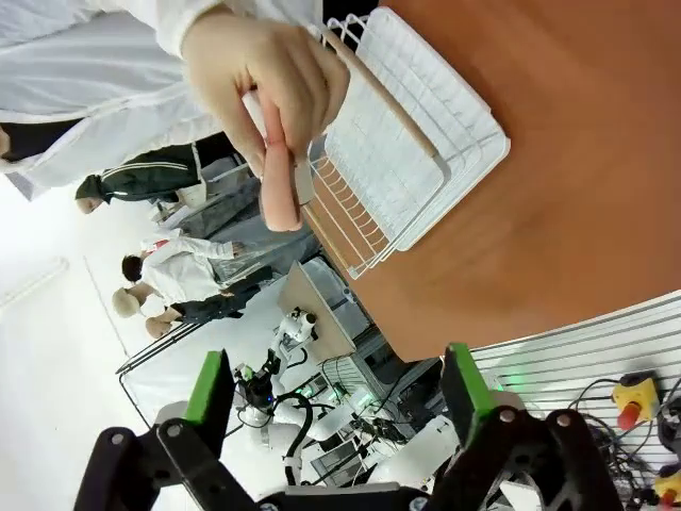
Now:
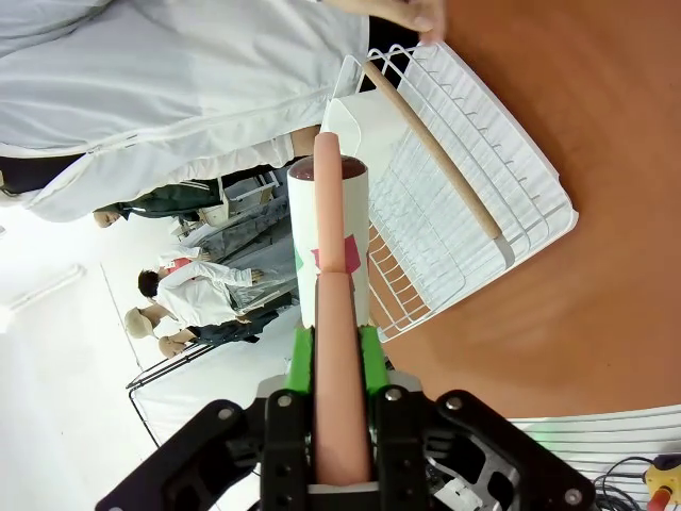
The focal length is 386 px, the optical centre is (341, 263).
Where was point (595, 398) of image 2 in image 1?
[549, 313]
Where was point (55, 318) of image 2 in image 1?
[42, 313]
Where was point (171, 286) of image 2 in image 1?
[156, 264]
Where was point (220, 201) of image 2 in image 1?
[198, 181]
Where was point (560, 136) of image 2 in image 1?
[489, 78]
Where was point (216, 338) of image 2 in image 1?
[201, 315]
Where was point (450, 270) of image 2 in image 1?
[411, 210]
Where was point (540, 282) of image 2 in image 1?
[487, 208]
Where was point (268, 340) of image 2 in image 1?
[253, 314]
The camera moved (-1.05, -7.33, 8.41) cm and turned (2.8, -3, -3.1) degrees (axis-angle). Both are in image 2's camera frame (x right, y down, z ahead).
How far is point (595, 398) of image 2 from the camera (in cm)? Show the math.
Match in image 1: (549, 313)
Lens distortion: too large to triangulate
Estimated depth ≈ 46.4 cm
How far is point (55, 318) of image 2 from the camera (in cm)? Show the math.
Match in image 1: (42, 313)
Lens distortion: too large to triangulate
Estimated depth ≈ 391.2 cm
